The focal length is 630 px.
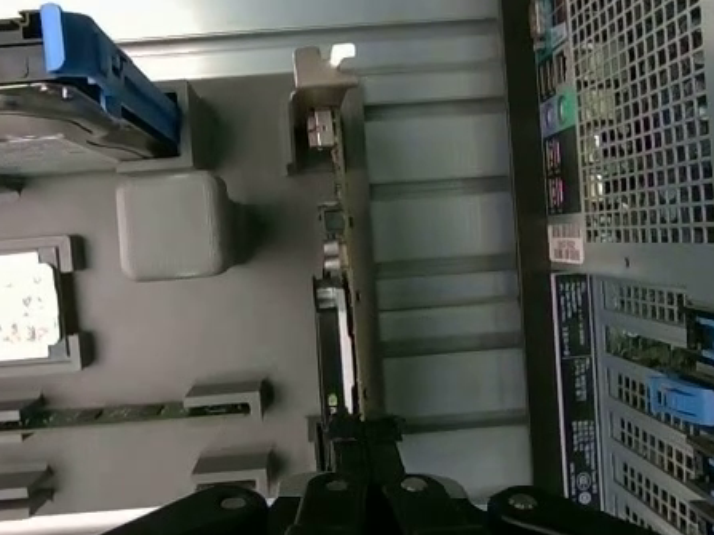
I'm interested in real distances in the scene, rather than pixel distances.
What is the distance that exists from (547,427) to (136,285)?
0.694 ft

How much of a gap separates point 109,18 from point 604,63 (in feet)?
0.760

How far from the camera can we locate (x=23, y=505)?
0.282 metres

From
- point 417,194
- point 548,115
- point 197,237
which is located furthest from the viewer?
point 417,194

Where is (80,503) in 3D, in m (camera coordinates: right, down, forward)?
(-0.137, 0.118, 0.307)

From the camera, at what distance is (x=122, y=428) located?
308 millimetres

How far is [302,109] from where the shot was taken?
0.224 m

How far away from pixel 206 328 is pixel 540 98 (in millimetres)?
195

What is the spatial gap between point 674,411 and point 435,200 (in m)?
0.155

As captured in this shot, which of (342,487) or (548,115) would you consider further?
(548,115)

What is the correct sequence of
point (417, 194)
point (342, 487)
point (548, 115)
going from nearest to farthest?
1. point (342, 487)
2. point (548, 115)
3. point (417, 194)

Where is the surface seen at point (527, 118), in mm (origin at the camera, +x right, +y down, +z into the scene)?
(81, -71, 301)

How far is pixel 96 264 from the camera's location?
30.3 cm

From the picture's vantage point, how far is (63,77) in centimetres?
15.8

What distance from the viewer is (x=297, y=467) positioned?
0.313 m

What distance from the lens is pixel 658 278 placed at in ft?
0.696

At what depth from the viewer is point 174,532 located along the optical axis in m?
0.091

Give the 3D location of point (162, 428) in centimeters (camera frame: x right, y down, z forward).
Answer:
(-9.7, 8.0, 30.9)

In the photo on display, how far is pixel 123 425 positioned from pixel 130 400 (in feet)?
0.089

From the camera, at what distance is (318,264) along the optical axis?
1.022 ft

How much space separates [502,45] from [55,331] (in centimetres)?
25.1

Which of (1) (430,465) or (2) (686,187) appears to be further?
(1) (430,465)

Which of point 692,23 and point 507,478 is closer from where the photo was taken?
point 692,23
